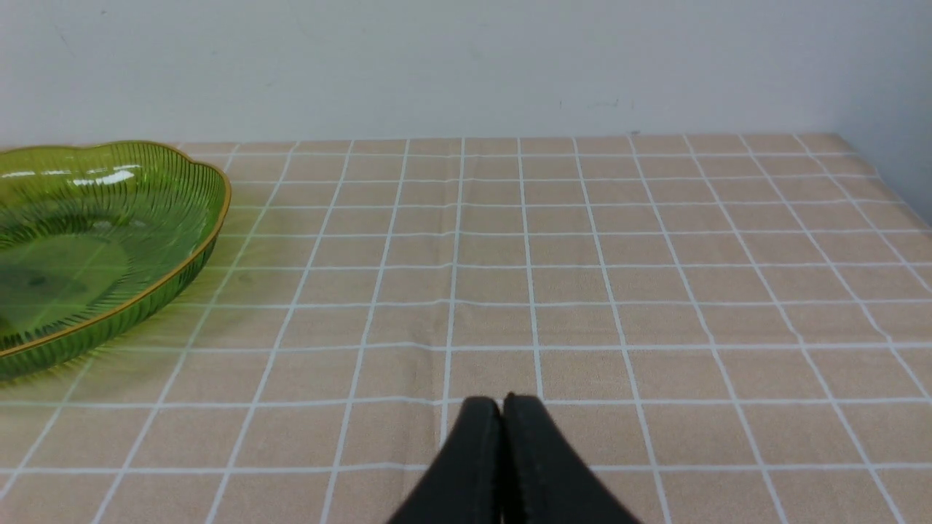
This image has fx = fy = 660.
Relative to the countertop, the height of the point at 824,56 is 68mm.
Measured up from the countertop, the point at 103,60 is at 70mm.
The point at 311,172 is 0mm above the countertop.
